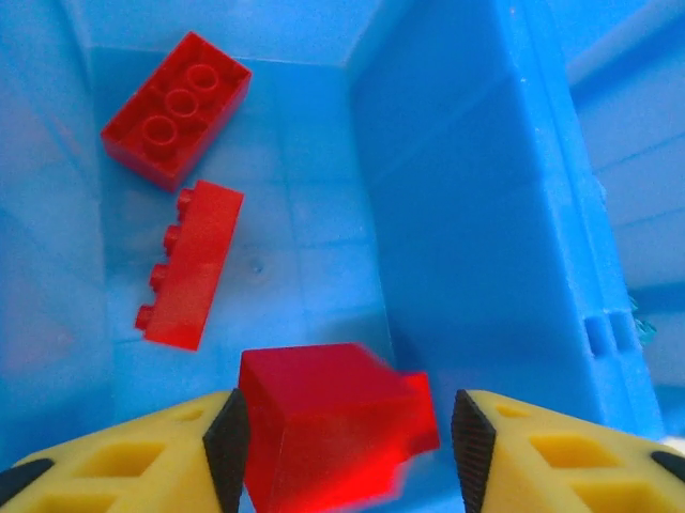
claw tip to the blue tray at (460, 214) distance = 9.1 cm
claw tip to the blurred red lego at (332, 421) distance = 0.6 cm
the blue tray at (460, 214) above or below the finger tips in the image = above
